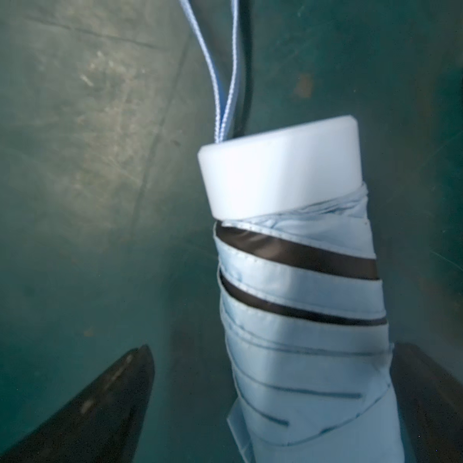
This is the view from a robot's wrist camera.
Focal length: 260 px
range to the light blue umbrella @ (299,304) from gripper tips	0.031 m
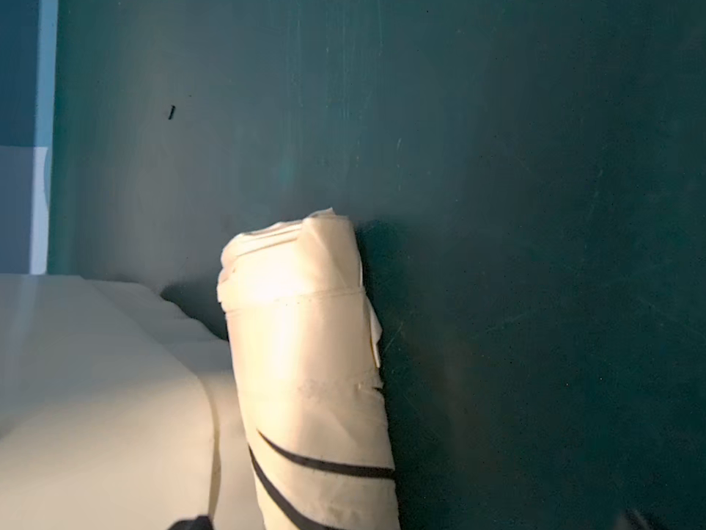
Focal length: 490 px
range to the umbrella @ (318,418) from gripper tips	0.069 m
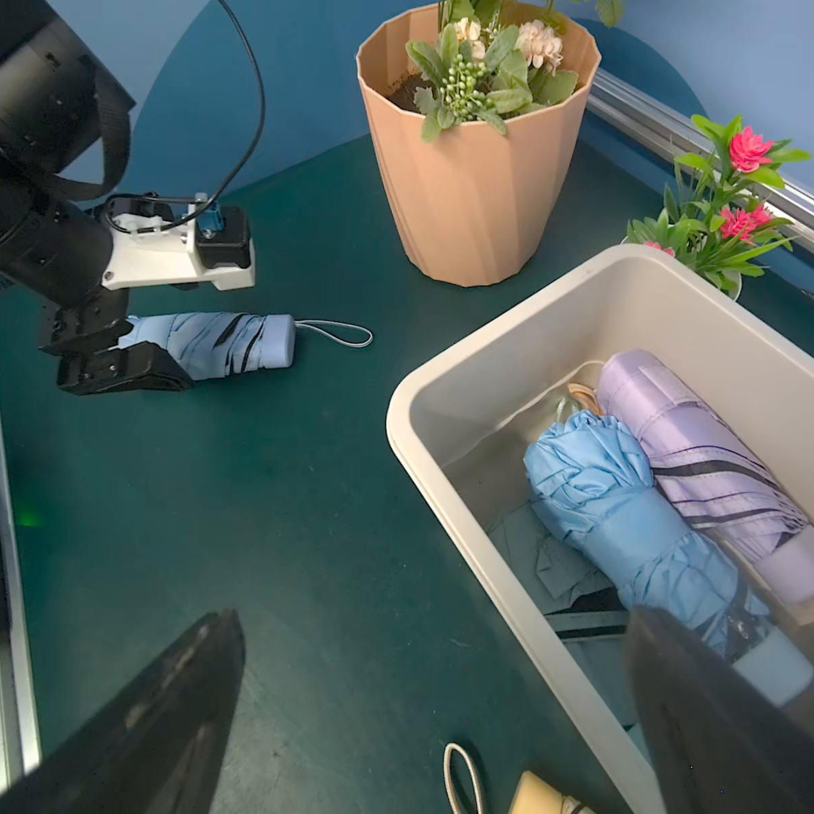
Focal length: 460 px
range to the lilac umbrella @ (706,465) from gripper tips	0.233 m
